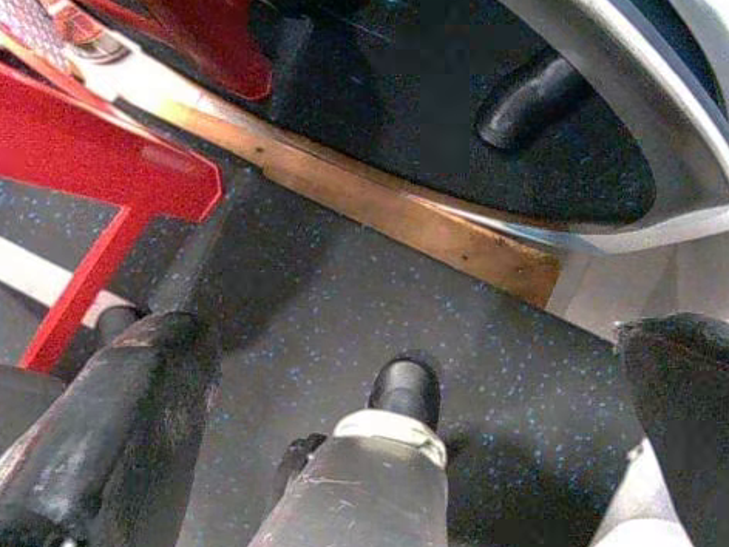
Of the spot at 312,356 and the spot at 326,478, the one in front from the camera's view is the spot at 326,478.
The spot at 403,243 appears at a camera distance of sixty-eight centimetres.
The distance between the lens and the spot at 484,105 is fifty-six centimetres.
